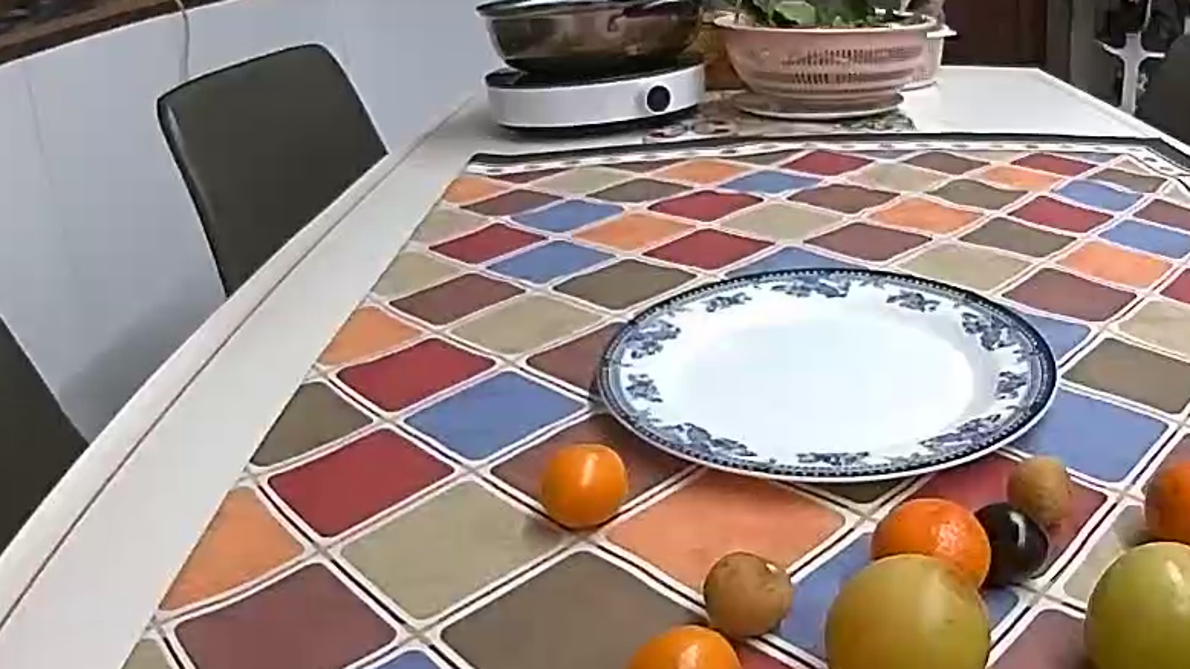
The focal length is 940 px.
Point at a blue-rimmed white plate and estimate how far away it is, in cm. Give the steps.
Pixel: (817, 372)
Edge pixels: (600, 373), (1056, 373)
Span in pixels = 1056 - 600 = 456 px
True span ≈ 21.7 cm
Distance = focal length · true span / span in pixels = 940 · 21.7 / 456 = 44.7 cm
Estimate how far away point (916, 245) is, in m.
0.62
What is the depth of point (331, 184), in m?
1.04
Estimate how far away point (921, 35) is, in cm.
91.2
